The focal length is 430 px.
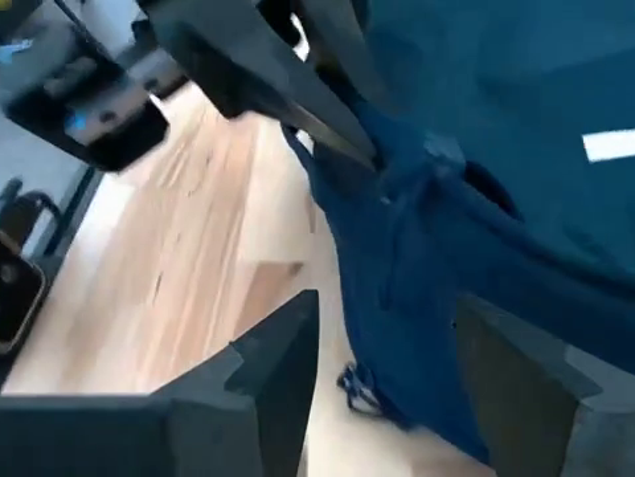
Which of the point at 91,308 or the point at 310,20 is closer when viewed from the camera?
the point at 310,20

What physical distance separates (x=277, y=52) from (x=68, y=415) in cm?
12.6

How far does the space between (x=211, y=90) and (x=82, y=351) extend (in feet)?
0.468

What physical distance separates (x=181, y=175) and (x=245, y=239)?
73 millimetres

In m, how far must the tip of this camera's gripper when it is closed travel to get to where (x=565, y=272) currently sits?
0.056

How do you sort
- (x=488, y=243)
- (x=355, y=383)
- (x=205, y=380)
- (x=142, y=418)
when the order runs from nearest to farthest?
(x=142, y=418) → (x=205, y=380) → (x=488, y=243) → (x=355, y=383)

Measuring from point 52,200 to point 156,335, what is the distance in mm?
128

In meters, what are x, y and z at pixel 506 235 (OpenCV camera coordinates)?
(0.055, -0.001, 0.122)

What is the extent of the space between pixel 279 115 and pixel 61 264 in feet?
0.558

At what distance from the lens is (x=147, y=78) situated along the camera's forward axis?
6.50 inches

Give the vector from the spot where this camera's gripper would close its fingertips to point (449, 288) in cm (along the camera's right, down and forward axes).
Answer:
(2.4, -0.3, 2.7)

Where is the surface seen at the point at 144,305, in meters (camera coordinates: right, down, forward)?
(-0.089, 0.035, 0.231)

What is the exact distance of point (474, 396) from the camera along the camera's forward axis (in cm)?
8.9

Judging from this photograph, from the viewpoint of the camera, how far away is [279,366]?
67mm

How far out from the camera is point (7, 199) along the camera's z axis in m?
0.232

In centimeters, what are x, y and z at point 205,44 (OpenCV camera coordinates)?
(-3.5, -6.2, 13.9)

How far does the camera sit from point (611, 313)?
0.393ft

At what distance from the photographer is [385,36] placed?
20.9 cm

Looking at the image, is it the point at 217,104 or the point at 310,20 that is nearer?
the point at 310,20

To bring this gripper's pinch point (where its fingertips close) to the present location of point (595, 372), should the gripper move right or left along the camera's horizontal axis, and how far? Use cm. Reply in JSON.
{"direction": "right", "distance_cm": 2.3}

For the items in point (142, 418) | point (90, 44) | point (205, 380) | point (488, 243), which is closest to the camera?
point (142, 418)

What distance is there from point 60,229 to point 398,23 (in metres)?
0.226

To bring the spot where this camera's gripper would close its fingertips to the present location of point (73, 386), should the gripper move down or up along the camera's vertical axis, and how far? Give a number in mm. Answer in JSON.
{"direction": "down", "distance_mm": 49}

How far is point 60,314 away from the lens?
9.05 inches

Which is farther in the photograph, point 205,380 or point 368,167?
point 368,167

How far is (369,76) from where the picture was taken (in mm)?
134

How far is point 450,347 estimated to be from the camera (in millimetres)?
142
